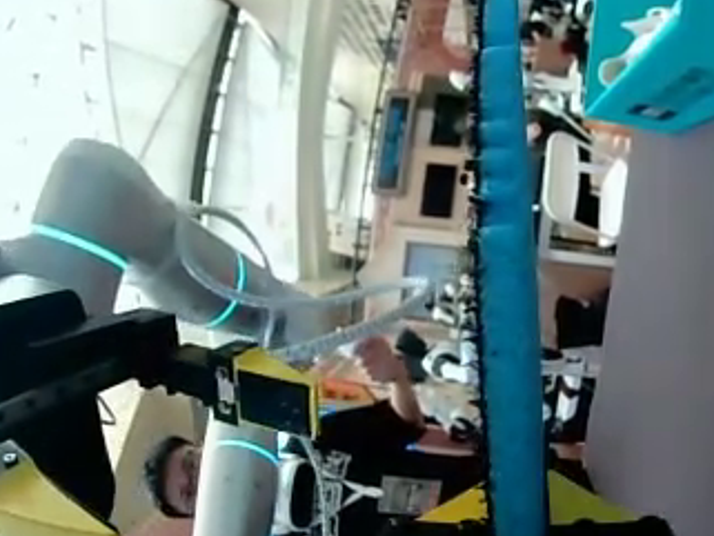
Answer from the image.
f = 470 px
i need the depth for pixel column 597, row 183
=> 215 centimetres
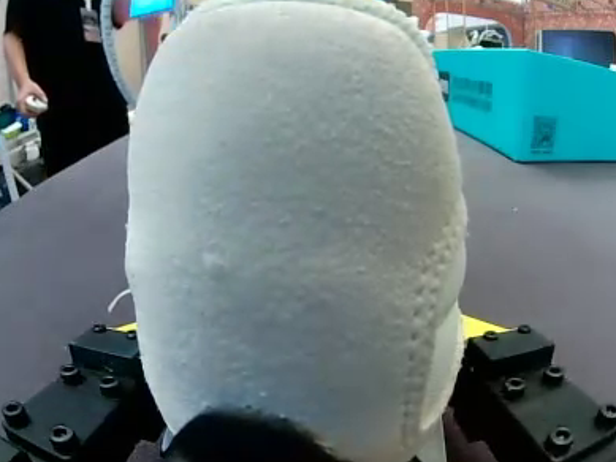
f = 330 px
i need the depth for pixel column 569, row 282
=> 15 centimetres
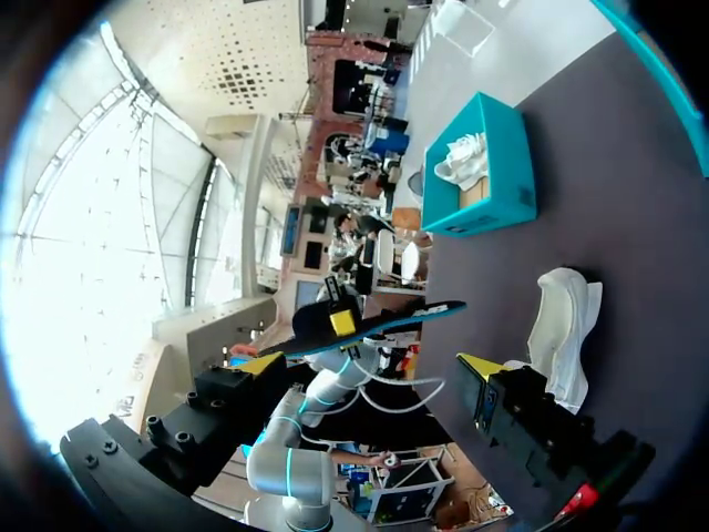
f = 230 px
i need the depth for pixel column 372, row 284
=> 253 centimetres
